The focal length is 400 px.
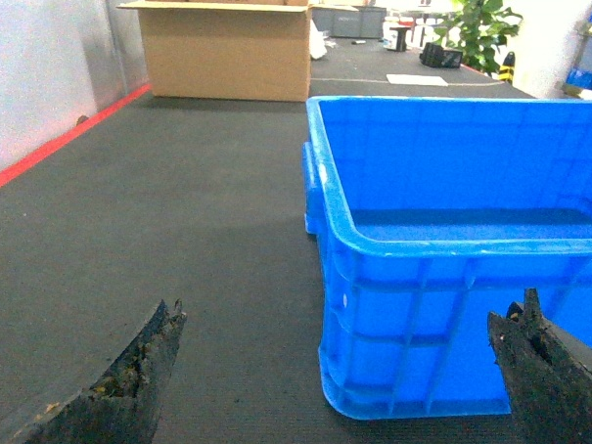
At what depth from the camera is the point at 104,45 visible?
1078mm

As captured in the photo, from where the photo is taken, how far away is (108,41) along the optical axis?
3.593 ft

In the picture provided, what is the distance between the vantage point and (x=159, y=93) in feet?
3.769

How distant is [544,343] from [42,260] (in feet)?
1.801

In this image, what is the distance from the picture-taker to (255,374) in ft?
1.138

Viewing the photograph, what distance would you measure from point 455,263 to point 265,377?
7.94 inches

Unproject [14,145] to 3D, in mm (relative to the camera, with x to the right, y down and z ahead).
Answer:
(-545, -149, 781)

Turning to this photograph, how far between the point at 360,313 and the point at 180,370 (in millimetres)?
188

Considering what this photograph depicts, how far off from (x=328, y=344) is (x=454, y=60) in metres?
1.792

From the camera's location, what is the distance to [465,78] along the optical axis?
1545mm

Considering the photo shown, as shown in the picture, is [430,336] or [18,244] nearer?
[430,336]

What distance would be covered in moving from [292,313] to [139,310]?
0.520 ft

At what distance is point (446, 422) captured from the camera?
305 mm

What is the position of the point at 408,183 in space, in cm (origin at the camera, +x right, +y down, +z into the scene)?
(15.7, -5.4, 55.0)

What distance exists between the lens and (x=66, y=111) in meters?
0.923

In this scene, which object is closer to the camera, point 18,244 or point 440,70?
point 18,244

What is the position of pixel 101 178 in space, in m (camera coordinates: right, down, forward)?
(-0.341, -0.076, 0.704)

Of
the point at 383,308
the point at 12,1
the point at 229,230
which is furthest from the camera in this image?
the point at 12,1

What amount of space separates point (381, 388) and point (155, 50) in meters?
1.085

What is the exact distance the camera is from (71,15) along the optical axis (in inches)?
37.13

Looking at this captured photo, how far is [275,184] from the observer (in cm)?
68.9

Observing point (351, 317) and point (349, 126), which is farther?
point (349, 126)

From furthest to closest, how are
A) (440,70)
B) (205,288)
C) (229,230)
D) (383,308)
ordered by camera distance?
(440,70)
(229,230)
(205,288)
(383,308)
